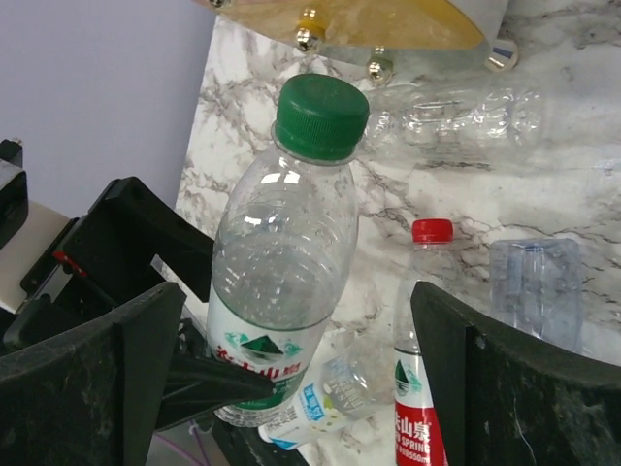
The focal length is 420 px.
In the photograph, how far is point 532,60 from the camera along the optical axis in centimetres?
31.5

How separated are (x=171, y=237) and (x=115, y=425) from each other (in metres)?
0.160

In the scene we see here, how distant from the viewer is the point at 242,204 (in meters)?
0.174

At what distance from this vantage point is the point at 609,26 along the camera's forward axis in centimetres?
27.8

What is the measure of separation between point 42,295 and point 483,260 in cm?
30.2

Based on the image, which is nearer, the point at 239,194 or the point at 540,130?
the point at 239,194

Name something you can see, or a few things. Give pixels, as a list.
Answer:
- clear bottle (452, 112)

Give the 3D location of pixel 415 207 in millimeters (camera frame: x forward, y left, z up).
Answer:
(389, -97, 24)

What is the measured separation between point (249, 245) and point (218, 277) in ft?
0.095

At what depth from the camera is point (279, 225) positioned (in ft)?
0.546

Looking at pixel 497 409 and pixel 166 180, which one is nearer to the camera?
pixel 497 409

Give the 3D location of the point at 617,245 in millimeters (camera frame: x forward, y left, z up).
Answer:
(270, -201, -8)

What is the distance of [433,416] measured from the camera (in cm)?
29.9

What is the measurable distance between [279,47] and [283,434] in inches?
18.54

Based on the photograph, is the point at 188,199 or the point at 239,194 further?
the point at 188,199

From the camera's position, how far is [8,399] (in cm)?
6.5

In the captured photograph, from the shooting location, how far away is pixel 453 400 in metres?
0.107

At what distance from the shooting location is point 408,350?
0.315 m
